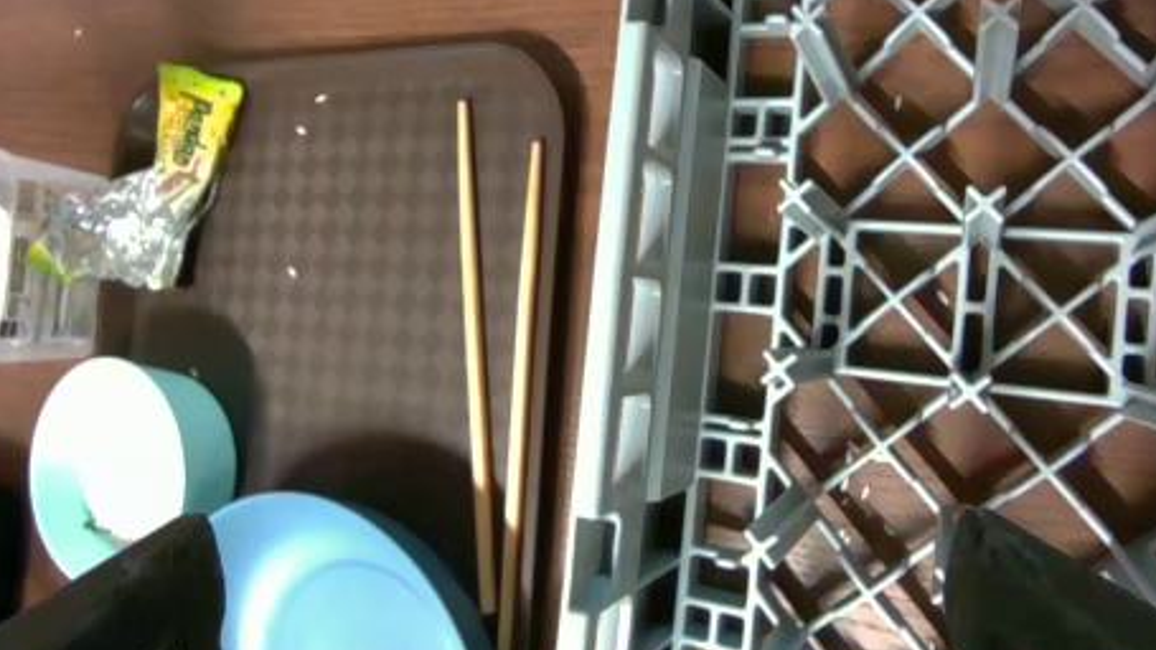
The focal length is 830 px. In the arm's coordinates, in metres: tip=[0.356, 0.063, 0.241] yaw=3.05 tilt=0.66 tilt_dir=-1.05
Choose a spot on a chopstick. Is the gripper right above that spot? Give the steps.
Chopstick: pixel (534, 171)
Spot straight below the gripper: (851, 432)
Gap right in the image ≈ -0.134 m
Gap up in the image ≈ 0.112 m
Image right, in the arm's axes = (cos(yaw), sin(yaw)) = (cos(3.05), sin(3.05)) = (-0.996, 0.091)
Image up, in the arm's axes = (-sin(yaw), cos(yaw)) = (-0.091, -0.996)
Move = gap right × image right + gap up × image up = -0.134 × (-0.996, 0.091) + 0.112 × (-0.091, -0.996) = (0.123, -0.124) m
Target = tip + move = (0.356, 0.063) + (0.123, -0.124) = (0.479, -0.061) m
Length of the move = √(0.123² + (-0.124)²) = 0.175 m
Lined up (within 0.02 m)? 0.175 ≥ 0.02, so no
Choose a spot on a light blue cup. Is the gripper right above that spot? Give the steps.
Light blue cup: pixel (118, 399)
Spot straight below the gripper: (851, 432)
Gap right in the image ≈ -0.376 m
Gap up in the image ≈ 0.005 m
Image right, in the arm's axes = (cos(yaw), sin(yaw)) = (cos(3.05), sin(3.05)) = (-0.996, 0.091)
Image up, in the arm's axes = (-sin(yaw), cos(yaw)) = (-0.091, -0.996)
Move = gap right × image right + gap up × image up = -0.376 × (-0.996, 0.091) + 0.005 × (-0.091, -0.996) = (0.374, -0.039) m
Target = tip + move = (0.356, 0.063) + (0.374, -0.039) = (0.730, 0.024) m
Length of the move = √(0.374² + (-0.039)²) = 0.376 m
Lined up (within 0.02 m)? 0.376 ≥ 0.02, so no
